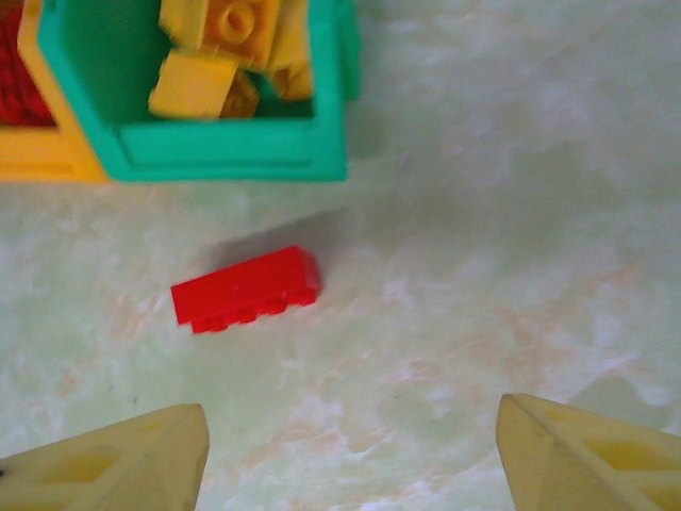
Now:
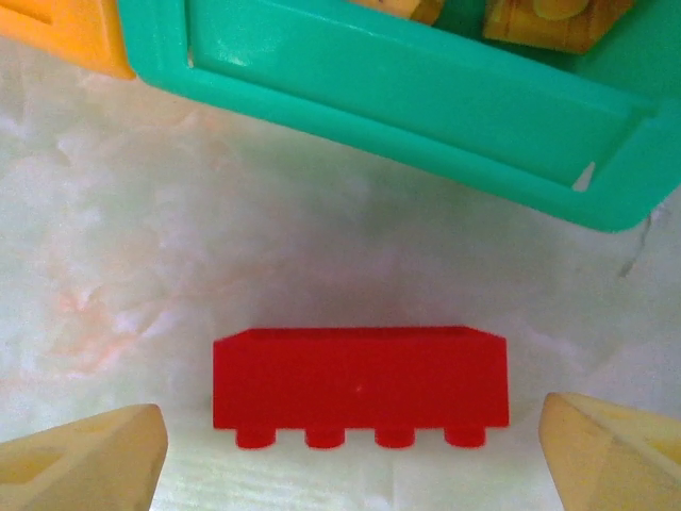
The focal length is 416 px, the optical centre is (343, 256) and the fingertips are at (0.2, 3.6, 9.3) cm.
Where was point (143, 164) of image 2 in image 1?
[134, 224]
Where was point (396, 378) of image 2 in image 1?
[252, 277]
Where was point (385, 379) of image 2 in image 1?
[248, 279]
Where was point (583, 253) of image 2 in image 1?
[367, 197]
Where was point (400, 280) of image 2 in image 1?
[273, 241]
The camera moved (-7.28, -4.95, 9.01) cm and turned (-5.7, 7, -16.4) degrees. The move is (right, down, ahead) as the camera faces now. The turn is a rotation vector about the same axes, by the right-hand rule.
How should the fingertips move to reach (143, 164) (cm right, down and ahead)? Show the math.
Same point in image 1: (134, 224)
Lens distortion: small
Without the rotation = (134, 224) rotated by (5.7, -7, 16.4) degrees = (87, 107)
Disparity in y = 107 - 164 = -57 px
Pixels from centre = 107 - 256 = -149 px
Depth = (focal length * move down - pixels from centre * move ahead) / disparity = (416 * (-4.95) - (-149) * 9.01) / (-57) = (-2059.2 - (-1342.49)) / (-57) = -716.71 / (-57) = 12.6 cm
Right of the camera = (x - centre x) * depth / focal length = (143 - 343) * 12.6 / 416 = -6.1 cm
Down from the camera = (y - centre y) * depth / focal length = (164 - 256) * 12.6 / 416 = -2.8 cm
From the fingertips = (right, down, depth) - fingertips = (-6.1, -2.8, 12.6) - (0.2, 3.6, 9.3) = (-6.3, -6.4, 3.3) cm
Between the fingers? no
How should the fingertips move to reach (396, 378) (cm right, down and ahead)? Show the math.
Same point in image 1: (252, 277)
Lens distortion: small
Without the rotation = (252, 277) rotated by (5.7, -7, 16.4) degrees = (201, 201)
Disparity in x = 201 - 396 = -195 px
Pixels from centre = 201 - 343 = -142 px
Depth = (focal length * move right - pixels from centre * move ahead) / disparity = (416 * (-7.28) - (-142) * 9.01) / (-195) = (-3028.48 - (-1279.42)) / (-195) = -1749.06 / (-195) = 9.0 cm
Right of the camera = (x - centre x) * depth / focal length = (396 - 343) * 9.0 / 416 = 1.1 cm
Down from the camera = (y - centre y) * depth / focal length = (378 - 256) * 9.0 / 416 = 2.6 cm
From the fingertips = (right, down, depth) - fingertips = (1.1, 2.6, 9.0) - (0.2, 3.6, 9.3) = (0.9, -1.0, -0.3) cm
Between the fingers? maybe
